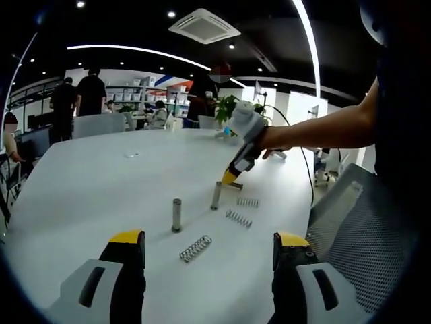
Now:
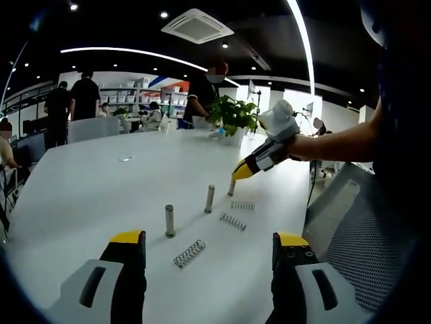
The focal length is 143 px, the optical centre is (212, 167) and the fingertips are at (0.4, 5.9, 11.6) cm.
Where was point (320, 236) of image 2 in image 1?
[323, 236]
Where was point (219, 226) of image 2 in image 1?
[225, 223]
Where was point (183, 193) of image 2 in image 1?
[188, 190]
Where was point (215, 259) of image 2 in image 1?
[219, 255]
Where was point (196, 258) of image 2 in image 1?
[202, 253]
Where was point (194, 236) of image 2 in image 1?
[201, 231]
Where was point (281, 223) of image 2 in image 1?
[285, 221]
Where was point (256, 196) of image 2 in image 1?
[262, 194]
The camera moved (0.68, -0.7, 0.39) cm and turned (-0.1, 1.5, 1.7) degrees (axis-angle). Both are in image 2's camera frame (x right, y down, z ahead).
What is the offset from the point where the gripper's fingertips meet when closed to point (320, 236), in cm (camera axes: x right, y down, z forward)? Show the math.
Same point in image 1: (323, 236)
Lens distortion: too large to triangulate
Depth ≈ 19.5 cm
Right of the camera ≈ 21.0 cm
Down from the camera ≈ 13.4 cm
From the fingertips = (right, down, depth) - fingertips = (21.0, 13.4, 19.5) - (0.4, 5.9, 11.6) = (20.6, 7.5, 7.9) cm
Between the fingers? no
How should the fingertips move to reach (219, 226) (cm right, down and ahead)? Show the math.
Same point in image 1: (225, 223)
Lens distortion: small
Without the rotation = (225, 223) rotated by (0.1, -1.5, -1.7) degrees = (223, 222)
Shift in x = 223 - 219 = 4 px, too small to triangulate
Depth ≈ 24.4 cm
Right of the camera ≈ 1.3 cm
Down from the camera ≈ 10.7 cm
From the fingertips = (right, down, depth) - fingertips = (1.3, 10.7, 24.4) - (0.4, 5.9, 11.6) = (0.9, 4.8, 12.8) cm
Between the fingers? no
